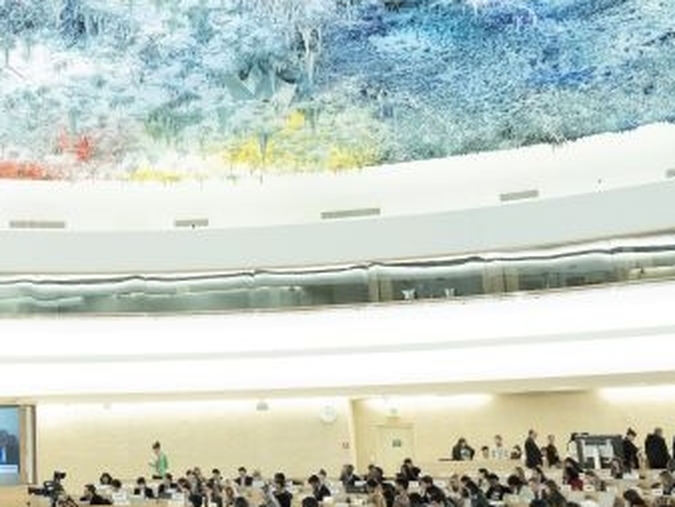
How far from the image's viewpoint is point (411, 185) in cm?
1768

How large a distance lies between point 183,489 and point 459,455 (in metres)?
6.56

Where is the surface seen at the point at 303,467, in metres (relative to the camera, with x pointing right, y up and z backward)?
(-0.80, -4.33, -22.72)

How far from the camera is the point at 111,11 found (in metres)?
9.81

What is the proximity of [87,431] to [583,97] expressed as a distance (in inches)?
446

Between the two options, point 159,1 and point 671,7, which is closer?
point 159,1

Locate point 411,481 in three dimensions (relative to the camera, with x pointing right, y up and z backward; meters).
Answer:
(1.07, -3.76, -18.94)

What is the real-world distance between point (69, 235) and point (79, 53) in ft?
19.0

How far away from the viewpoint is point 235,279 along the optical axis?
56.7 feet

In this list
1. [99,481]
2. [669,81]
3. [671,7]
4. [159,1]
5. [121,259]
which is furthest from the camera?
[99,481]

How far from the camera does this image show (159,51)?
10833mm

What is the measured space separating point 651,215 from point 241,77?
6.89 meters

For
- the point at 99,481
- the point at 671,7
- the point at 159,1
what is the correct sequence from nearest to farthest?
the point at 159,1 < the point at 671,7 < the point at 99,481

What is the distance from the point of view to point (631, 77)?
1346 cm

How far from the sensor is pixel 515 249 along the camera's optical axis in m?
16.9

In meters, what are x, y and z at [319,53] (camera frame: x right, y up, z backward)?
(-0.25, 2.02, -11.41)

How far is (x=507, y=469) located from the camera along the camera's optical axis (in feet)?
71.3

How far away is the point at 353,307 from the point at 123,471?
21.3 ft

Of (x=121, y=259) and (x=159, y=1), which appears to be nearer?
(x=159, y=1)

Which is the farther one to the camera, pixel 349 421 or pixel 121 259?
pixel 349 421

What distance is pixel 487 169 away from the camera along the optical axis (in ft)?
56.8

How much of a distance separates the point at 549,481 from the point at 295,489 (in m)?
4.46

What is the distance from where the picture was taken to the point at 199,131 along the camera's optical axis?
13.5 meters
